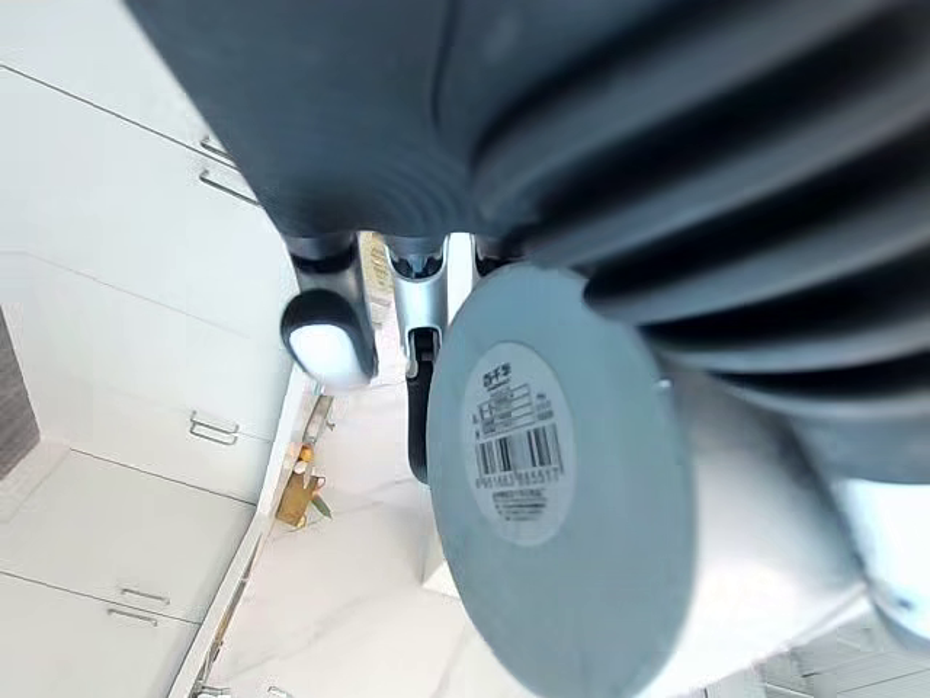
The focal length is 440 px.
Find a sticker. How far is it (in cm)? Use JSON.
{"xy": [518, 435], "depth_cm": 8.8}
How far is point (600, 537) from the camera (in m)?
0.071
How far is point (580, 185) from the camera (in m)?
0.056
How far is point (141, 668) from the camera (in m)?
1.067
